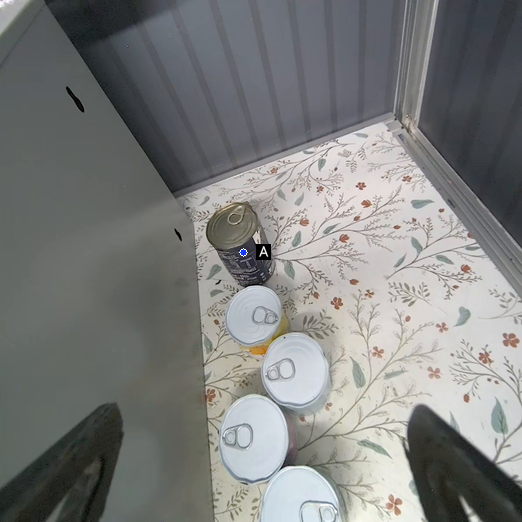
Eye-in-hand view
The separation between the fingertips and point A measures 0.30 m.
